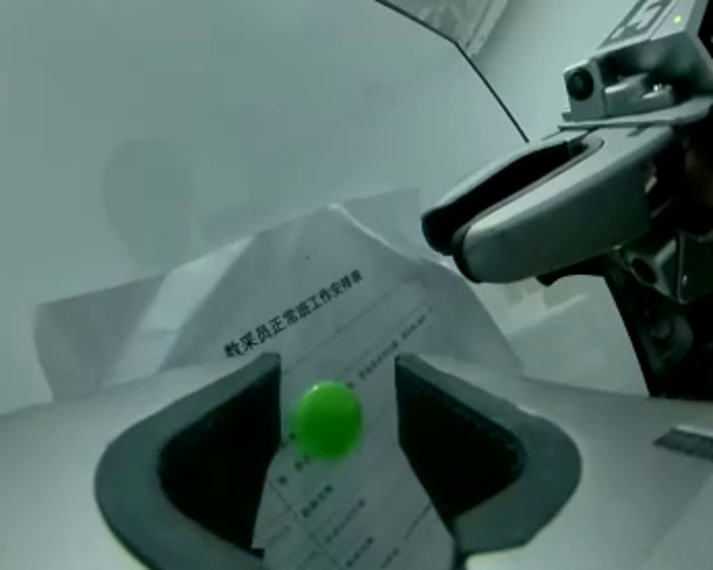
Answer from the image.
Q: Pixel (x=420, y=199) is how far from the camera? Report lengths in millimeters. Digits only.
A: 225
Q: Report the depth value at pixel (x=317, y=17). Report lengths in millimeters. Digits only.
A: 234
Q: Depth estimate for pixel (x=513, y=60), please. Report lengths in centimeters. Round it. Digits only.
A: 220
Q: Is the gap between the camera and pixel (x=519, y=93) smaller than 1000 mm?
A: no
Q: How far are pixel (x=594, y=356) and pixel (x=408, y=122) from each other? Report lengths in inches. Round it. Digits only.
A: 15
